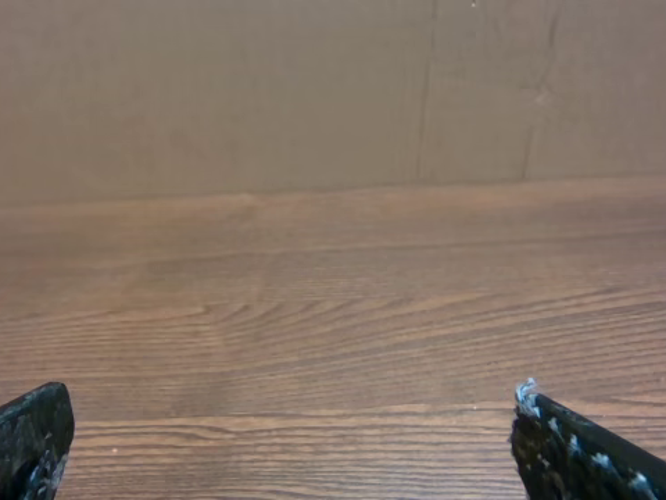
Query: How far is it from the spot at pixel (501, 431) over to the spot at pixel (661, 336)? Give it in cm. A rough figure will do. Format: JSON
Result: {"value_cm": 17}
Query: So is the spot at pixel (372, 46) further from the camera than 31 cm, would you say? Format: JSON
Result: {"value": true}
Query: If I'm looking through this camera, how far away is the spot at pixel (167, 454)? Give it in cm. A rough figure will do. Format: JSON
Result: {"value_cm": 27}
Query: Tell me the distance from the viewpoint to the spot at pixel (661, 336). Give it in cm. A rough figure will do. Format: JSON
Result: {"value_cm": 36}
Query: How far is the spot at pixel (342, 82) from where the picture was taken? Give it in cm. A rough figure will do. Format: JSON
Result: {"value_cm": 56}
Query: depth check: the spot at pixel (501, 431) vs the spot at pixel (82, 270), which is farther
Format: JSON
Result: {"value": "spot at pixel (82, 270)"}
